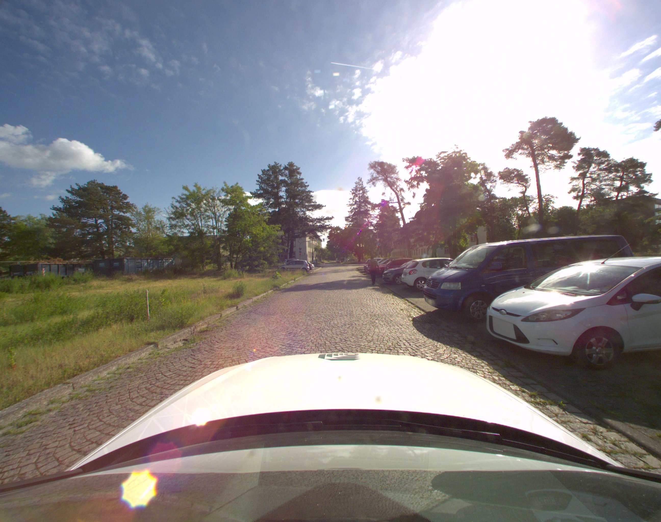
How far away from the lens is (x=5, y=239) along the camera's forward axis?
180 ft

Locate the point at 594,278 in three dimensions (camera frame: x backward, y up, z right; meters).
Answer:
(-4.95, -0.37, 5.19)

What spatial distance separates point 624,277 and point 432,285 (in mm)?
3401

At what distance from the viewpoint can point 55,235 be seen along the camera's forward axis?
5259 centimetres

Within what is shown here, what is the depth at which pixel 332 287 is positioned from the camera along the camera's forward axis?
13130 millimetres

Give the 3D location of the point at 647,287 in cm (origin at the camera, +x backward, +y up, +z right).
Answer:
(-405, -45, 512)

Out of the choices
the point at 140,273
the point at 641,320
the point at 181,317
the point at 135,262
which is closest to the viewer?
the point at 641,320

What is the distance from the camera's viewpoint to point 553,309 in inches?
144

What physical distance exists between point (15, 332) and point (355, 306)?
792cm

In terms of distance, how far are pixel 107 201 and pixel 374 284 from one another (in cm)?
6276

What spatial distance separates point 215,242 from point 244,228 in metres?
3.19

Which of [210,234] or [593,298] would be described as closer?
[593,298]

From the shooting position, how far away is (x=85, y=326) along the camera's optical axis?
5131 millimetres

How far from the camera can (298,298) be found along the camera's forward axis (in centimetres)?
988

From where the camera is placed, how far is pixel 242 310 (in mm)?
8344

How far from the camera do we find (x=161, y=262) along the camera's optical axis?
2556 centimetres

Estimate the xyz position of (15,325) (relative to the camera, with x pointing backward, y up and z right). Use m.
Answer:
(-6.03, -1.58, -7.79)

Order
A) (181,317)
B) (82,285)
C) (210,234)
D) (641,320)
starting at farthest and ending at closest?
(210,234) > (82,285) > (181,317) > (641,320)

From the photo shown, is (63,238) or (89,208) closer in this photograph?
(63,238)

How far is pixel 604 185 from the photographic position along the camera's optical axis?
150 ft

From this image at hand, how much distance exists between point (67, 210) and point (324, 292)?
61030mm

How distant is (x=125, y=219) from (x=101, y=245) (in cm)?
648

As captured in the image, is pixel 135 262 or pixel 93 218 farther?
pixel 93 218
